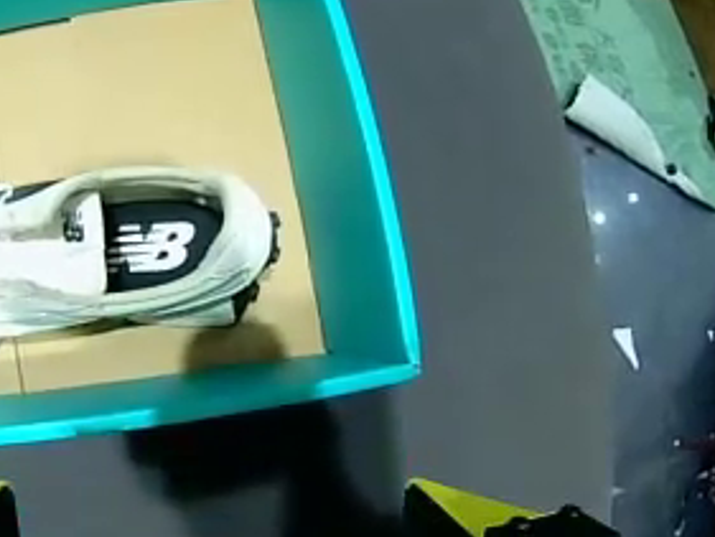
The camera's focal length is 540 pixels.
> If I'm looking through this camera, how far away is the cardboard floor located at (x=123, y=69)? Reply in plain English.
The range from the camera to the cardboard floor located at (x=123, y=69) is 13.7 in.
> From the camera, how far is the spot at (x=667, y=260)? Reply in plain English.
The z-distance from the camera to the spot at (x=667, y=260) is 63.1 in.
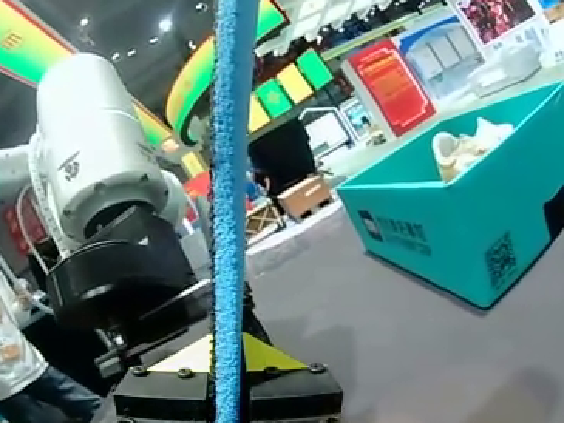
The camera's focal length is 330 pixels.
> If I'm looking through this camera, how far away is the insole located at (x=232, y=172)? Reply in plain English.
The range from the camera to the insole located at (x=232, y=172) is 2.8 in.
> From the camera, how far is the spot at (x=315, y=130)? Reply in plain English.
The z-distance from the camera to the spot at (x=315, y=130) is 303.1 in.
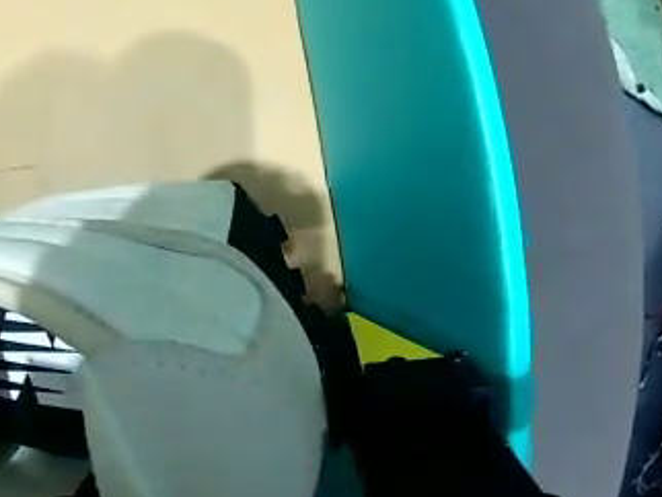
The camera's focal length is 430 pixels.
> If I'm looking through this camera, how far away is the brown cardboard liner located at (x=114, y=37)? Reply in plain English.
The range from the camera to the brown cardboard liner located at (x=114, y=37) is 7.3 in.
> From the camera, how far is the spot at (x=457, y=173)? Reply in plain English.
The z-distance from the camera to the spot at (x=457, y=173) is 4.3 in.
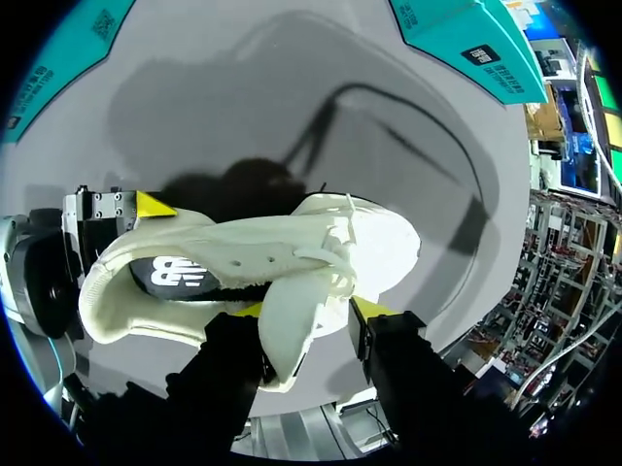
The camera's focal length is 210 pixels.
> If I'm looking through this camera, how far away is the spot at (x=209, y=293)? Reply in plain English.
The range from the camera to the spot at (x=209, y=293) is 5.8 in.
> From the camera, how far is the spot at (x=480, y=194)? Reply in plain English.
The z-distance from the camera to the spot at (x=480, y=194) is 11.3 in.
